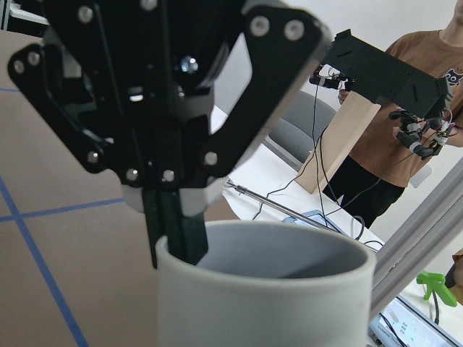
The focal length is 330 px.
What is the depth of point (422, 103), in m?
1.021
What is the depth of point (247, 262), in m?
0.197
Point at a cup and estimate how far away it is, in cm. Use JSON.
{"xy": [278, 285], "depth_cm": 12.0}
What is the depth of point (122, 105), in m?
0.138
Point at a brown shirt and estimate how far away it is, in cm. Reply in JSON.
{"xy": [377, 151], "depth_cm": 148.9}
